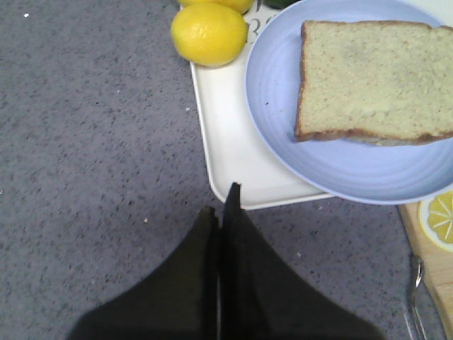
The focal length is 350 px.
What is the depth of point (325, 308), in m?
0.06
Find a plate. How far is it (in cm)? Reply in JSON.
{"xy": [364, 173], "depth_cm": 31.2}
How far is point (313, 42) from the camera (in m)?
0.31
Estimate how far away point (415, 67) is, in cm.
29.3
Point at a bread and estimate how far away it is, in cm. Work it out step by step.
Position in the image: (376, 84)
Opposite edges: (373, 21), (373, 142)
Span in pixels = 142 - 21 = 121 px
True span ≈ 10.8 cm
Distance from the camera = focal length · true span / span in pixels = 350 · 10.8 / 121 = 31.2 cm
